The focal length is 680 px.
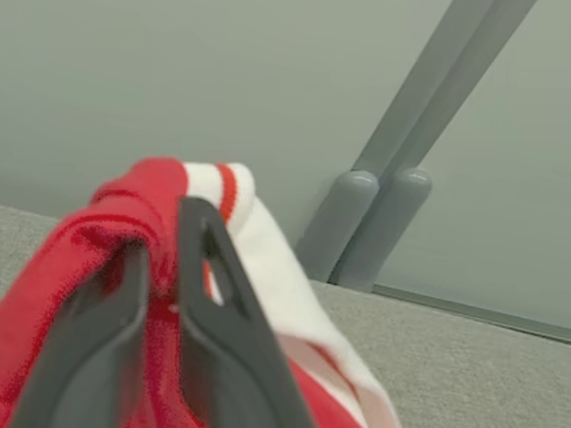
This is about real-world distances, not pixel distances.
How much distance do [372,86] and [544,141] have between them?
7.04 inches

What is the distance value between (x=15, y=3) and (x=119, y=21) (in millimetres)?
77

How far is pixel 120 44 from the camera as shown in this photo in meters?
0.495

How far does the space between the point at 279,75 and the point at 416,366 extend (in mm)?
301

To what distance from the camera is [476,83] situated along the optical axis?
58.6 cm

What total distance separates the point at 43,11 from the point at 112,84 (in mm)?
80

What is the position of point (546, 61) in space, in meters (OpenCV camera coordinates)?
(0.204, -0.123, 0.580)

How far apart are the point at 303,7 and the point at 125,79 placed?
145 mm

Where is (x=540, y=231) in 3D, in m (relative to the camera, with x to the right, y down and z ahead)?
(0.245, 0.016, 0.725)

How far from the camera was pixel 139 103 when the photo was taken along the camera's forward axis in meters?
0.536

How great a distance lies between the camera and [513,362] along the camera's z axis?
1.072ft

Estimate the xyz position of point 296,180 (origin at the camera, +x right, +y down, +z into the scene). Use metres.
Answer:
(0.009, -0.030, 0.619)

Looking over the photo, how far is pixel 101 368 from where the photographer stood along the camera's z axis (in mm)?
72

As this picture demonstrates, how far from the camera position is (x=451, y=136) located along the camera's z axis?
62.4cm

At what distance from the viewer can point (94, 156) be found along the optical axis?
1.853ft

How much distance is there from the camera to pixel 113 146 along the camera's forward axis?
561 mm

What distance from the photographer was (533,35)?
1.843 ft
